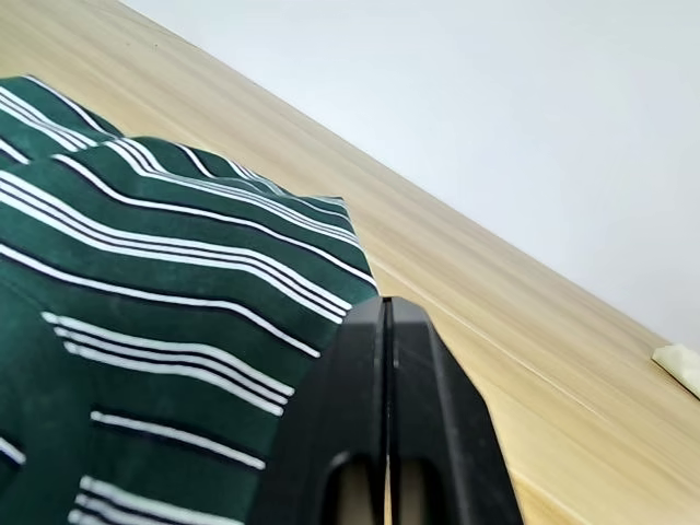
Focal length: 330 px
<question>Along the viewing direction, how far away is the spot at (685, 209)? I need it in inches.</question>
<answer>20in.</answer>
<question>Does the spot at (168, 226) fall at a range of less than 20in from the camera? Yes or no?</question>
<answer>Yes.</answer>
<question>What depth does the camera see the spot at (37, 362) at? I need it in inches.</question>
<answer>4in.</answer>
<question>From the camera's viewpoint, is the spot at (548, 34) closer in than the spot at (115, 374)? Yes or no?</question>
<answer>No.</answer>
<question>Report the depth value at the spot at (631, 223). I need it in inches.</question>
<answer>22in.</answer>
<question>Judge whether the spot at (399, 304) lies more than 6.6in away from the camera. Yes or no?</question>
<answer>No.</answer>
